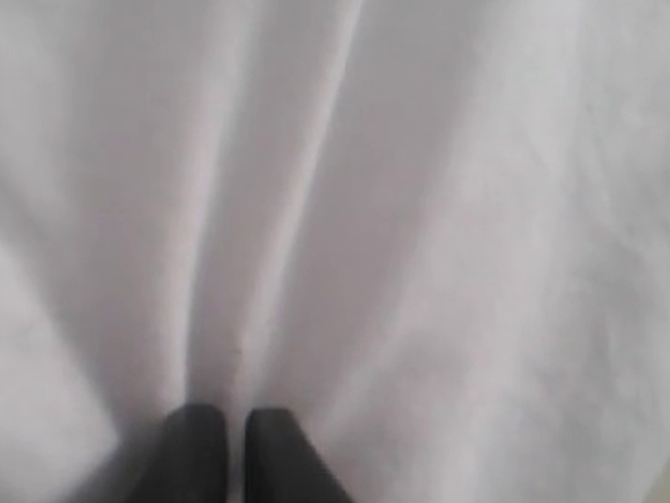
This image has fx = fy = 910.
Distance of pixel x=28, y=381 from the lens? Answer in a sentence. The camera is 11.3 cm from pixel x=28, y=381.
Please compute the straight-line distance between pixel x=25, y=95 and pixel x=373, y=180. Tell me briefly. Somewhere around 5.5 cm.
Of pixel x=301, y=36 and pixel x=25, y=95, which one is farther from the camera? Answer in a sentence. Pixel x=301, y=36 is farther.
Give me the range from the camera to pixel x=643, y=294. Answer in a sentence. Pixel x=643, y=294 sits about 17.9 cm away.
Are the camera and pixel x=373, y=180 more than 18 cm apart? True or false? False.
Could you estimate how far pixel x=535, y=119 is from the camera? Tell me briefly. About 16.0 cm.
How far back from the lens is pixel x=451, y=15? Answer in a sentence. The camera is 14.6 cm from pixel x=451, y=15.
